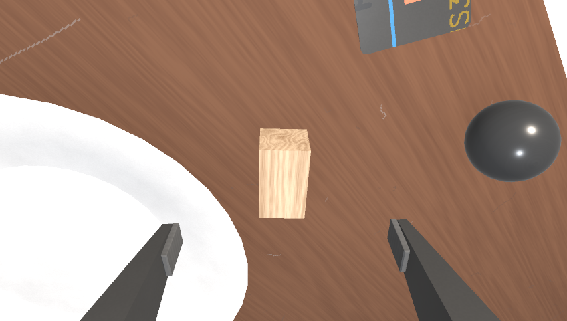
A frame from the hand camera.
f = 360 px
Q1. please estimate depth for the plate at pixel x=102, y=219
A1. 22.9 centimeters

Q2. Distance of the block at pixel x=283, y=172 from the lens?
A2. 19.1 centimeters

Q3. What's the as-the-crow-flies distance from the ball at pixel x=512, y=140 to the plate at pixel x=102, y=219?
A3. 23.7 centimeters

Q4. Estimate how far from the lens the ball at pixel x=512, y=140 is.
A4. 16.9 centimeters

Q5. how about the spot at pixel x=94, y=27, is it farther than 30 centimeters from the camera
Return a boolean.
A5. False

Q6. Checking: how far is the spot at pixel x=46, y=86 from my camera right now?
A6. 18.5 centimeters

